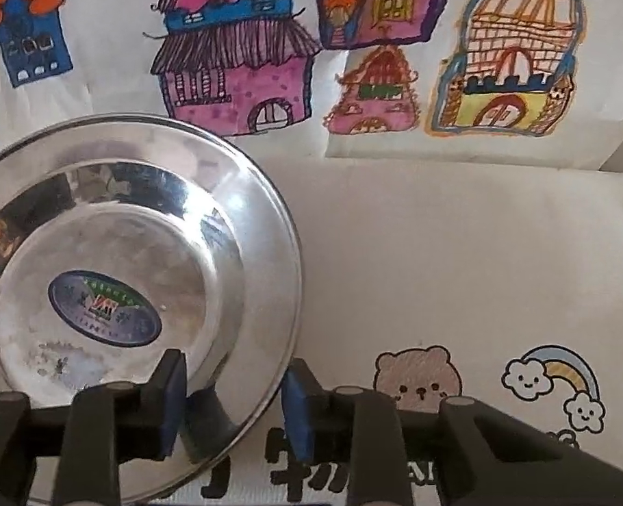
Of the spot at pixel (615, 241) and the spot at pixel (587, 330), the camera is farther from the spot at pixel (615, 241).
Given the spot at pixel (374, 274) and the spot at pixel (391, 154), the farther one from the lens is the spot at pixel (391, 154).
The distance between the camera and the white table cover at (465, 263) comes out to 24 cm.
The photo places the spot at pixel (367, 12) at a depth of 21 cm.
The spot at pixel (619, 93) lies at roughly 25 cm from the camera.
The camera depth at the spot at pixel (585, 269) is 25 cm.
